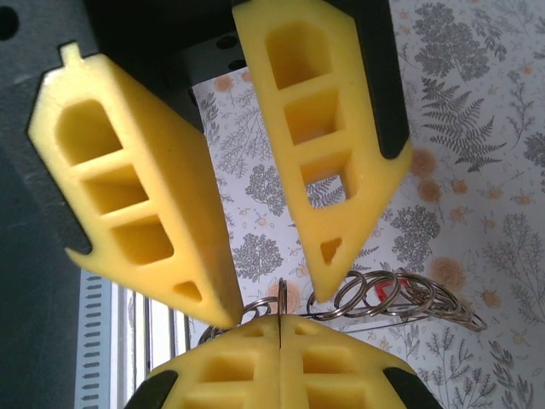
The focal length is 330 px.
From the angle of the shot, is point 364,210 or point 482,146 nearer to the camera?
point 364,210

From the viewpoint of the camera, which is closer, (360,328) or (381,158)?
(381,158)

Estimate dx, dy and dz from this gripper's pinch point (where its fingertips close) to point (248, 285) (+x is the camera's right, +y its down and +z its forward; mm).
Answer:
(-33, 61, 305)

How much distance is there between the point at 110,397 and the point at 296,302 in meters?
0.233

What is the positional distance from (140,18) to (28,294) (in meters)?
0.455

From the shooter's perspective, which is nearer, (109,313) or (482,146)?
(109,313)

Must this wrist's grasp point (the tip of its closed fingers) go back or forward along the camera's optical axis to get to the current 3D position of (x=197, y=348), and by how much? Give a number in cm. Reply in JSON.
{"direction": "back", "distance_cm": 2.1}

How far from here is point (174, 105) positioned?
9.3cm

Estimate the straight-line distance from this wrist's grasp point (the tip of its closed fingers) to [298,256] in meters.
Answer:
0.316

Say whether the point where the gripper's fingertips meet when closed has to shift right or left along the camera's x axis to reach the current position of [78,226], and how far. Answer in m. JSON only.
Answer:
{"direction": "left", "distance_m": 0.041}

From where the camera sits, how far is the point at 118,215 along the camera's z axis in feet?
0.218

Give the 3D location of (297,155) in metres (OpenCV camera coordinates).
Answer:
(0.004, -0.009, 0.064)

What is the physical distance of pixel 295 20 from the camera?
58mm

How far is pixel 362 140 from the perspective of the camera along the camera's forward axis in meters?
0.064

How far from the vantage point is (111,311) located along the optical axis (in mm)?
396

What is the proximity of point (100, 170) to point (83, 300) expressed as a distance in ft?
1.354

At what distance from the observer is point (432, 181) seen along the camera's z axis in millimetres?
429

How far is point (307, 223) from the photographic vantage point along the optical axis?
68mm

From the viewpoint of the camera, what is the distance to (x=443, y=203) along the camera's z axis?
1.377 feet

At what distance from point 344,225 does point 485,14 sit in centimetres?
62.4

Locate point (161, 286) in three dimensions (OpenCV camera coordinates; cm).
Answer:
(-2.4, 1.8, 7.1)

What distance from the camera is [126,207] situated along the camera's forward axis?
67 millimetres

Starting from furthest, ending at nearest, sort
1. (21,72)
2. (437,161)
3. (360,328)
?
(437,161), (360,328), (21,72)

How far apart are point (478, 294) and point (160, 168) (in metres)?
0.425

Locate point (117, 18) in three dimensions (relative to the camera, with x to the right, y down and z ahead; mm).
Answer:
(-34, -40, 72)

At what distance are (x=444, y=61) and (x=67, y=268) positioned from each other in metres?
0.597

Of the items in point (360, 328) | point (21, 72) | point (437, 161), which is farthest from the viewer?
point (437, 161)
